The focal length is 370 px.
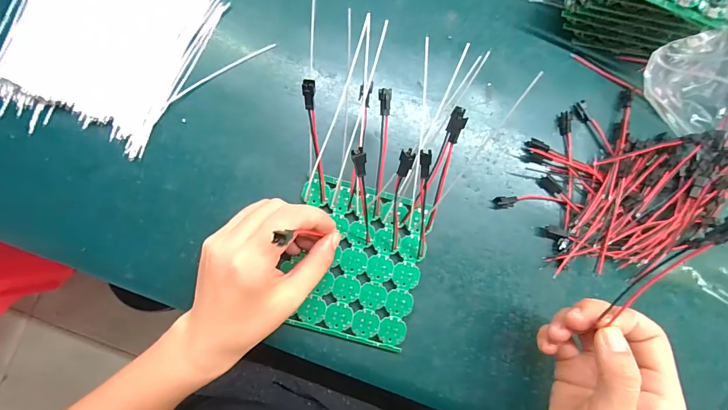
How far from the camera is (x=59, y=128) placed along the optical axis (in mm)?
297

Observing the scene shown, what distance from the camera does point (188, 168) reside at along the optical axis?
30.3 centimetres

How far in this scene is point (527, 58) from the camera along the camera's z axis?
328mm

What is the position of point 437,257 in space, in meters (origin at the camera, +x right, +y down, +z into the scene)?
(0.061, 0.044, 0.308)

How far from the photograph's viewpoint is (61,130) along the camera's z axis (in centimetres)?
29.7

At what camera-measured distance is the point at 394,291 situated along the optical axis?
0.964ft

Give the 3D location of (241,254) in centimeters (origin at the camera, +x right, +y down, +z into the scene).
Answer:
(-7.4, 3.0, 22.1)

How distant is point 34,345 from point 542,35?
127.7cm

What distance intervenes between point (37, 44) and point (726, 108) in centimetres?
57.9

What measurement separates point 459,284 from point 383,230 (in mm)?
80

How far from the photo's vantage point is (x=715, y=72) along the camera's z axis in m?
0.32

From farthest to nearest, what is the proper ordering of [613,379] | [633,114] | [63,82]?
[633,114]
[63,82]
[613,379]

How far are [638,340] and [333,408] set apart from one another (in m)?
0.28

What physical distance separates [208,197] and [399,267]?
16.7 centimetres

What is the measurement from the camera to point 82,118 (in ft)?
0.95

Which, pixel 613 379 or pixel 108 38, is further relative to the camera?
pixel 108 38

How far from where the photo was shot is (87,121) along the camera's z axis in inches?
11.41

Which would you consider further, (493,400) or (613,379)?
(493,400)

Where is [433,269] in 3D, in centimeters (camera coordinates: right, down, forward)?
(5.8, 5.4, 30.7)

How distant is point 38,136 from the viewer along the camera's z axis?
0.29m

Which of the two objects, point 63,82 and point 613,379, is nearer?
point 613,379

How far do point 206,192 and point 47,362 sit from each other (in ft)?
3.46

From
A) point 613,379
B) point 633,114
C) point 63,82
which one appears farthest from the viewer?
point 633,114
